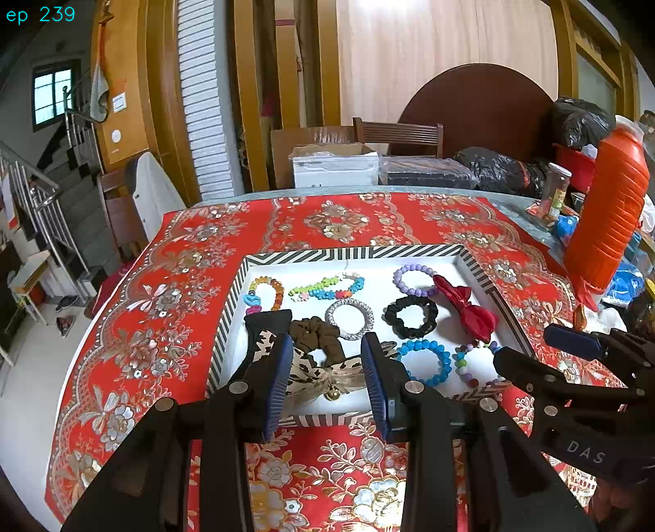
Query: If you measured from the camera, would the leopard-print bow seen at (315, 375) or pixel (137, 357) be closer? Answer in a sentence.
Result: Between the leopard-print bow seen at (315, 375) and pixel (137, 357), the lens is nearest to the leopard-print bow seen at (315, 375).
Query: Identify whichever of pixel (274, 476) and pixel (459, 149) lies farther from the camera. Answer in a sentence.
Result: Of the two, pixel (274, 476) and pixel (459, 149), the farther is pixel (459, 149).
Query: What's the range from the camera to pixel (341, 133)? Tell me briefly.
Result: The image puts pixel (341, 133) at a depth of 36.3 inches.
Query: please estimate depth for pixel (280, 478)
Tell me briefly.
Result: Looking through the camera, pixel (280, 478) is about 6.2 inches away.
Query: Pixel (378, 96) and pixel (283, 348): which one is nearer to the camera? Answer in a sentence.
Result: Measured from the camera, the closer of pixel (378, 96) and pixel (283, 348) is pixel (283, 348).
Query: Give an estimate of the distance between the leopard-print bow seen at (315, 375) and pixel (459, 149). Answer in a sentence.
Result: The leopard-print bow seen at (315, 375) and pixel (459, 149) are 49.6 inches apart.
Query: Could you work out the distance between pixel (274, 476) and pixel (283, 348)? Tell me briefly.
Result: The distance separating pixel (274, 476) and pixel (283, 348) is roughly 5.9 inches.
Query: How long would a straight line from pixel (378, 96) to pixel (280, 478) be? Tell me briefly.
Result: From pixel (378, 96) to pixel (280, 478) it is 51.7 inches.
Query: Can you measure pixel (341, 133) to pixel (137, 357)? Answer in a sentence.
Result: Measured point to point, pixel (341, 133) and pixel (137, 357) are 39.9 inches apart.
